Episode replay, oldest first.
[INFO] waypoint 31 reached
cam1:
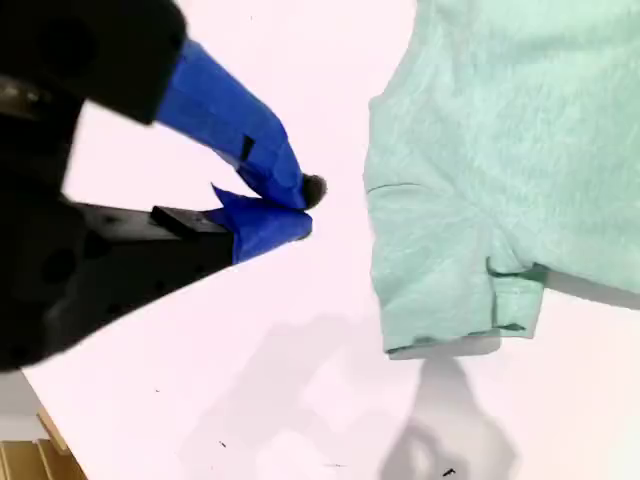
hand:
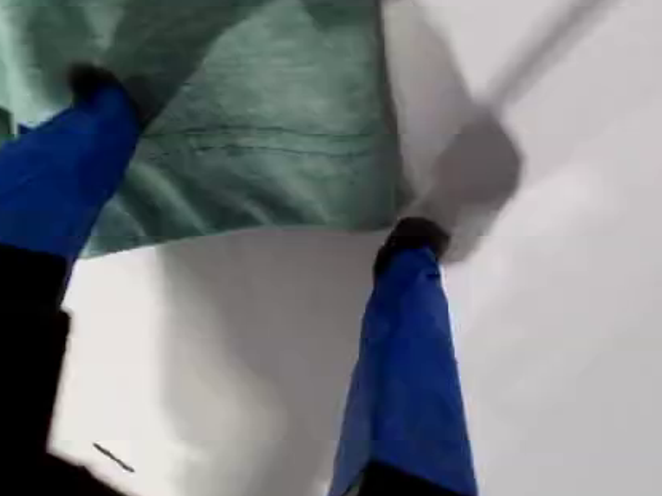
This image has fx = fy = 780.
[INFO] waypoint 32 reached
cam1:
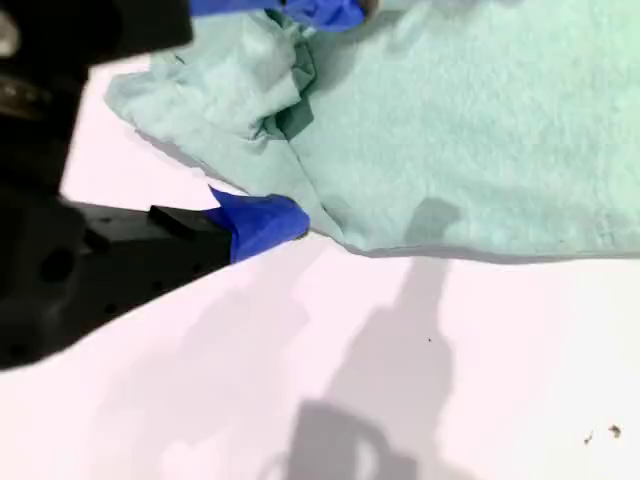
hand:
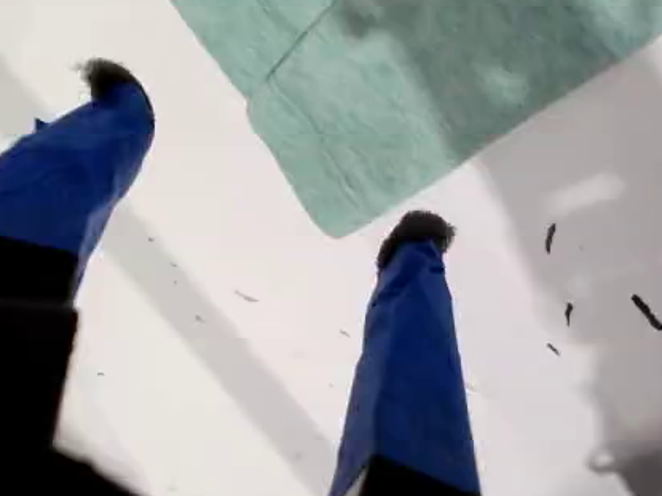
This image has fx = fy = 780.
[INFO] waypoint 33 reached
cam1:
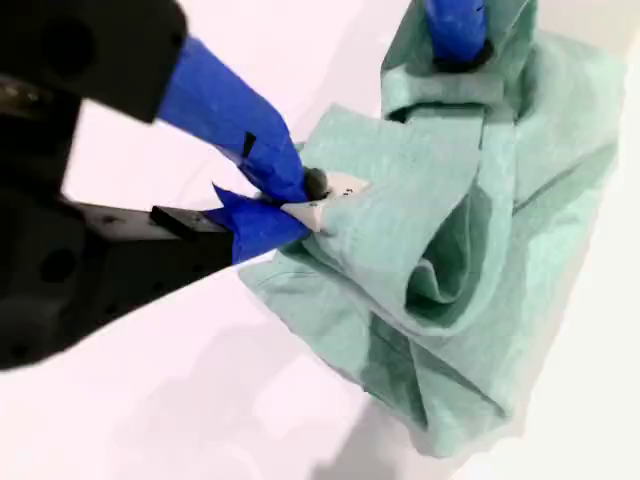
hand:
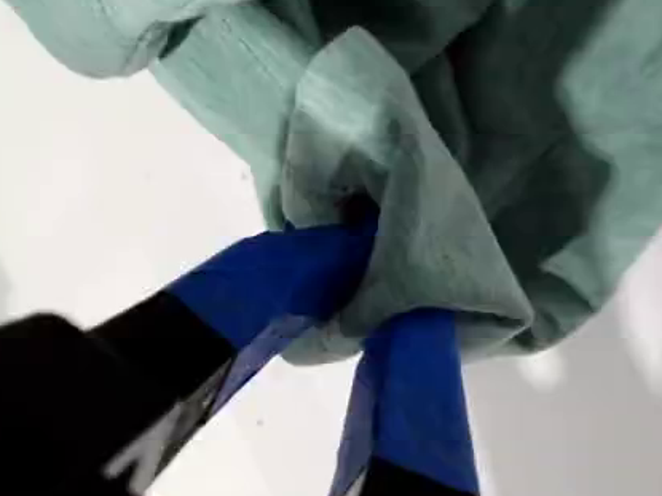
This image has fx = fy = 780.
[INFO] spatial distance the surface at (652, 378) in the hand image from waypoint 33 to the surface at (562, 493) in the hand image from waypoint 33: 4.7 centimetres
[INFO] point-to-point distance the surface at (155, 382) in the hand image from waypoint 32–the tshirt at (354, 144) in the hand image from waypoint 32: 17.2 centimetres
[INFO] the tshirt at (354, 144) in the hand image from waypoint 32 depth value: 24.9 centimetres
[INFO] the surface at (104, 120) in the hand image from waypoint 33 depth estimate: 26.5 centimetres
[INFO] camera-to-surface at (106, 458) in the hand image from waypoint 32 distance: 41.6 centimetres
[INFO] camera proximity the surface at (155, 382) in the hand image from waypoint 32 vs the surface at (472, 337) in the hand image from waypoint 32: The surface at (472, 337) in the hand image from waypoint 32
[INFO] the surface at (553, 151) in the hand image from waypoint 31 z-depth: 16.2 centimetres
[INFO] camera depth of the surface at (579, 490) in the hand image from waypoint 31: 22.2 centimetres
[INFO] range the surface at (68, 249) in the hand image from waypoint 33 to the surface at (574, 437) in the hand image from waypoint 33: 18.6 centimetres
